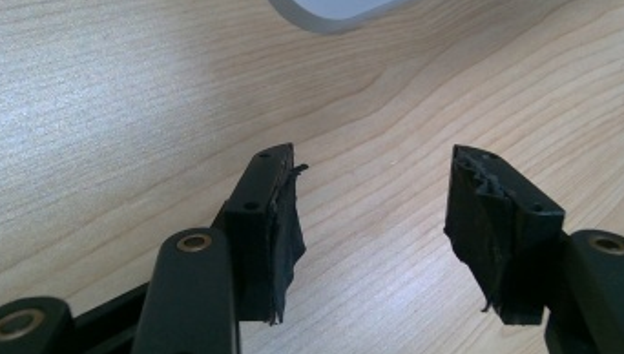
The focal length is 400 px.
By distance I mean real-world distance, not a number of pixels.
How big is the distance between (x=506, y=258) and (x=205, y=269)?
0.185 ft

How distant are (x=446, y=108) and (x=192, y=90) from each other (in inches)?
4.11

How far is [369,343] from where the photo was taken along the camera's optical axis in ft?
0.495

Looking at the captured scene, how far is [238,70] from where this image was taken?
135mm

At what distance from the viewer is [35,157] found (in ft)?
0.369

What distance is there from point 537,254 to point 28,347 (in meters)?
0.083

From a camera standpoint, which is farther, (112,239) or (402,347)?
(402,347)

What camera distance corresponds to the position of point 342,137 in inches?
5.86

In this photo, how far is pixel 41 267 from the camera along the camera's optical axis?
0.112 metres

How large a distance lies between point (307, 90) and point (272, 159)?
5.5 cm

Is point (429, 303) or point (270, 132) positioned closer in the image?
point (270, 132)

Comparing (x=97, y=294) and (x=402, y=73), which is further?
(x=402, y=73)

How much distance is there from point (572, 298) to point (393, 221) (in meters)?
0.089

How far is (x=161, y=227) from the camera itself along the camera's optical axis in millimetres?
124

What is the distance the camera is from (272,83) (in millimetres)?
139

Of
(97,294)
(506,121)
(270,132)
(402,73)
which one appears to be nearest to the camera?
(97,294)

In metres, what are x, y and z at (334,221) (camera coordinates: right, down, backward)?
(0.009, 0.016, -0.147)

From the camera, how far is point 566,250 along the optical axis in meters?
0.070

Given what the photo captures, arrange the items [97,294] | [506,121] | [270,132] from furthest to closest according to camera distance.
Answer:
[506,121], [270,132], [97,294]

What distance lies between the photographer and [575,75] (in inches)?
8.03

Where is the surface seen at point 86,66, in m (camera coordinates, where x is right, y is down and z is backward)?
(-0.065, -0.032, -0.118)

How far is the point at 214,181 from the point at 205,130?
0.66 inches

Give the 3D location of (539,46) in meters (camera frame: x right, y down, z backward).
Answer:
(0.116, -0.066, -0.193)
